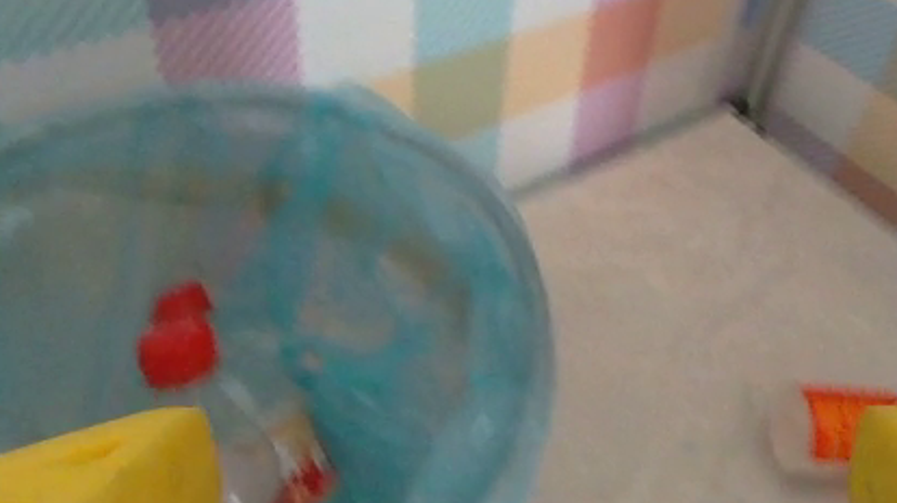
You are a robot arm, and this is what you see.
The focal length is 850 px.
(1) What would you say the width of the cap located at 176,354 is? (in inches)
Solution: 1.1
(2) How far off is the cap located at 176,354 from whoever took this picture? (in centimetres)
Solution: 33.9
